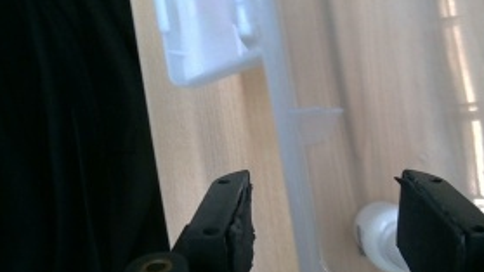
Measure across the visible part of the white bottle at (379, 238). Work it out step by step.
Actual span ≈ 3.8 cm
Edges: (374, 203), (385, 270)
Apparent span = √((385 − 374)² + (270 − 203)²) = 68 px
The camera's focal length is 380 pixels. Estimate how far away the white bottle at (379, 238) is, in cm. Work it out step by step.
Distance from the camera = focal length × actual span ÷ apparent span = 380 × 3.8 ÷ 68 = 21.2 cm
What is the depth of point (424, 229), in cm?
8.3
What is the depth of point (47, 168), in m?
0.230
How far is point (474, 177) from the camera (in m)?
0.220
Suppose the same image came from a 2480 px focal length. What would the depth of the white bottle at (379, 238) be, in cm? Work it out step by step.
Distance from the camera = focal length × actual span ÷ apparent span = 2480 × 3.8 ÷ 68 = 138.6 cm
